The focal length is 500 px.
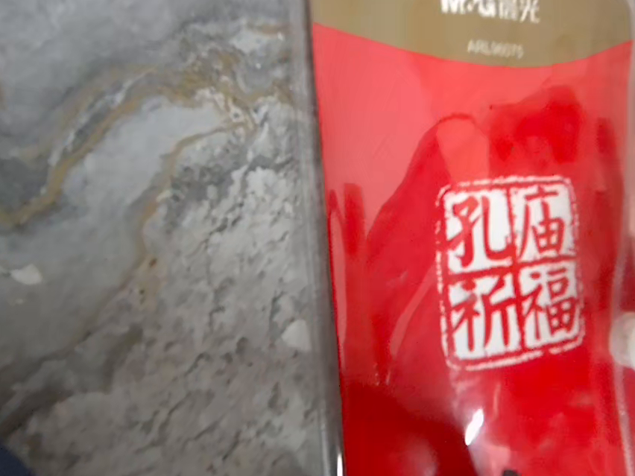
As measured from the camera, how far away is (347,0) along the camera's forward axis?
99mm

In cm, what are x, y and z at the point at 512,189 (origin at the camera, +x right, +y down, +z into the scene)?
(4.2, -1.0, 10.2)

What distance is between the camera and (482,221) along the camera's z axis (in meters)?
0.100

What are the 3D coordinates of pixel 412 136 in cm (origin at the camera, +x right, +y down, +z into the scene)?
(2.0, -1.9, 9.8)

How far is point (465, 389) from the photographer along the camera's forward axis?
9.9 centimetres

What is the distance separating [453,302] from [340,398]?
29mm

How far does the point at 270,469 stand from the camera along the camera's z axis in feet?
0.333

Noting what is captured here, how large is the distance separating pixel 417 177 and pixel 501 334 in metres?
0.035

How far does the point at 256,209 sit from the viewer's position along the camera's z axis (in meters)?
0.101

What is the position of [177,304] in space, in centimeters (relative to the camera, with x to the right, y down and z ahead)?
(-2.4, 1.1, 9.9)

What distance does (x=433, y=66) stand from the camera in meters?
0.099

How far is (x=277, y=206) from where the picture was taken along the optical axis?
10.2 centimetres

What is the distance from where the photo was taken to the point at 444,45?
10.0 cm

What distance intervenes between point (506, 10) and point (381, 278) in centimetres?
6.2

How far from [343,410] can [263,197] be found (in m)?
0.042

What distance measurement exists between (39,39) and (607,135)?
0.384 ft

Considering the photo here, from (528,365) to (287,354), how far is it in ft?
0.165

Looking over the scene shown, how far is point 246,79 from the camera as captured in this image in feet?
0.330
